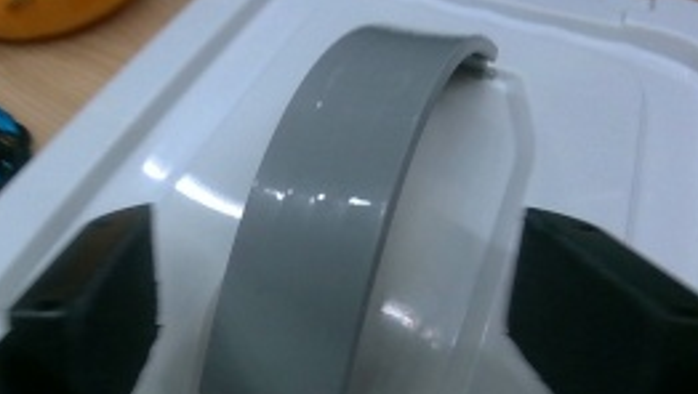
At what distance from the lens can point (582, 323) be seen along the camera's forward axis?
0.267ft

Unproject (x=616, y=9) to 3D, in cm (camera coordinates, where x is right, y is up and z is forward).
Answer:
(8.1, 5.8, 19.1)

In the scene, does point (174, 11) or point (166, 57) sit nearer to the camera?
point (166, 57)

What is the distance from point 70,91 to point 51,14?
0.049m

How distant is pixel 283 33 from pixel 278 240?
11.2 centimetres

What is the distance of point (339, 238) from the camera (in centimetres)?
9.5

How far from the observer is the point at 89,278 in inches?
2.78

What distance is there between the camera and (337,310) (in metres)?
0.094

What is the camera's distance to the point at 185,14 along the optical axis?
18.3 centimetres

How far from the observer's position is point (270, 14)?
194 mm

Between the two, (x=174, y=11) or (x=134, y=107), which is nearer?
(x=134, y=107)

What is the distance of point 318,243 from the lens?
0.314 feet

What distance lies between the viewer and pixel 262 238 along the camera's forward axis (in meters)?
0.098

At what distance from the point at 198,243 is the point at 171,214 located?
14mm

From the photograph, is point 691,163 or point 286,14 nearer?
point 691,163

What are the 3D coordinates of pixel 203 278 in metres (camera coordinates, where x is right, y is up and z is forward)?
(-0.034, -0.019, 0.130)

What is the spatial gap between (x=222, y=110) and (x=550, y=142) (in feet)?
0.302

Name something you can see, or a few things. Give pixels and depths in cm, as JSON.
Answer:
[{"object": "handle", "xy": [352, 208], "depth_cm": 9.6}]
